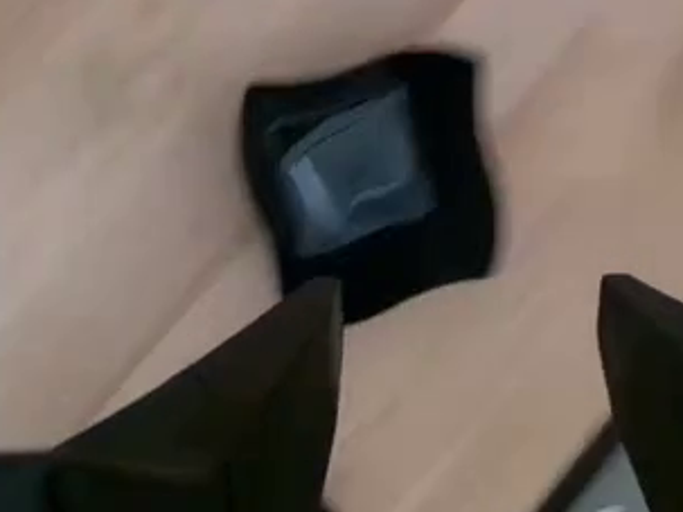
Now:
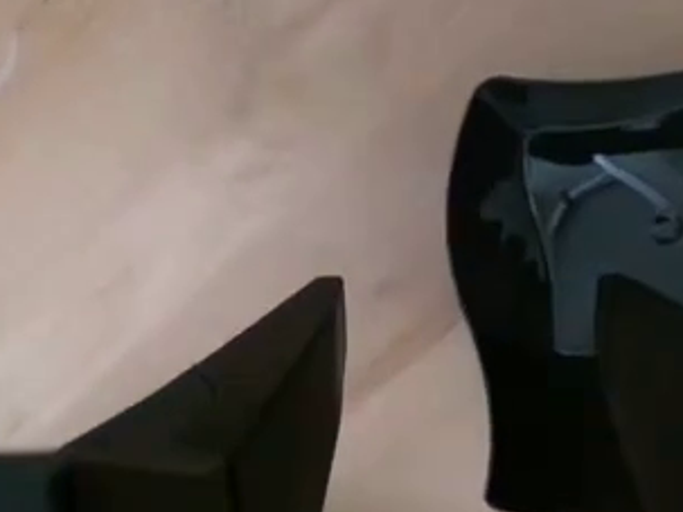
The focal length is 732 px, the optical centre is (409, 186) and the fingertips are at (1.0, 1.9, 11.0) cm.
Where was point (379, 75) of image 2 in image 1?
[179, 98]
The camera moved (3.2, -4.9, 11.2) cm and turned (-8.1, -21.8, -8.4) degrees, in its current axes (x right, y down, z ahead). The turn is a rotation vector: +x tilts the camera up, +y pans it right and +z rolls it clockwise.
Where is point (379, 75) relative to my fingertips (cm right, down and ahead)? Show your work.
Same point in image 1: (179, 98)
Lens distortion: small
With the camera's turn undone = (179, 98) rotated by (8.1, 21.8, 8.4) degrees = (485, -17)
Parallax in x = 485 − 379 = 106 px
Pixels from centre = 485 − 409 = 76 px
Depth = (focal length × move right − pixels from centre × move ahead) / parallax = (732 × 3.2 − 76 × 11.2) / 106 = (2342.4 − 851.2) / 106 = 1491.2 / 106 = 14.1 cm
Right of the camera = (x − centre x) × depth / focal length = (379 − 409) × 14.1 / 732 = -0.6 cm
Down from the camera = (y − centre y) × depth / focal length = (75 − 186) × 14.1 / 732 = -2.1 cm
Offset = (right, down, depth) − fingertips = (-0.6, -2.1, 14.1) − (1.0, 1.9, 11.0) = (-1.6, -4.0, 3.1) cm
Between the fingers? no
